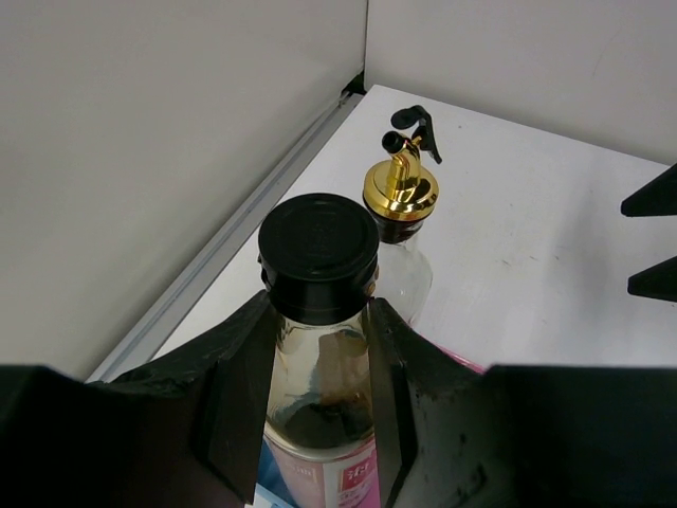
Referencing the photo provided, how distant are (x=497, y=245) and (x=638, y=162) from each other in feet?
0.969

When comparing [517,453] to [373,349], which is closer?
[517,453]

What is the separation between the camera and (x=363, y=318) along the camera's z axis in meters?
0.125

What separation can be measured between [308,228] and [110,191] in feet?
1.047

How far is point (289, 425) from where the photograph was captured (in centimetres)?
15.7

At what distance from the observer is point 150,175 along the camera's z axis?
39.6 centimetres

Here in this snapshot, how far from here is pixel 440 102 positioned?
2.299 ft

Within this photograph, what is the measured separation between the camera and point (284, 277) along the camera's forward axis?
4.00 inches

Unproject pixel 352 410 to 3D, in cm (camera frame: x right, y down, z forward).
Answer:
(0.5, 5.6, 15.2)

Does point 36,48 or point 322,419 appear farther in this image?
point 36,48

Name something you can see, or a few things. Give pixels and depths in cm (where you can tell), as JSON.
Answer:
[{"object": "glass black-capped bottle", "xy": [317, 254]}, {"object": "shiny gold spout", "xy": [400, 196], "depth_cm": 18.8}]

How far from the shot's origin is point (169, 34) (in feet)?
1.146

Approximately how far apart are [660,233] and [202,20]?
592 millimetres

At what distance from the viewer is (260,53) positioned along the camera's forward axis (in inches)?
18.65

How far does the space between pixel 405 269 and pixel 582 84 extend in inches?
21.47

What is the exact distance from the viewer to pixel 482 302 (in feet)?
1.532

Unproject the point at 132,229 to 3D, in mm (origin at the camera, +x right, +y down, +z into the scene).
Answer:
(-201, -28, 404)
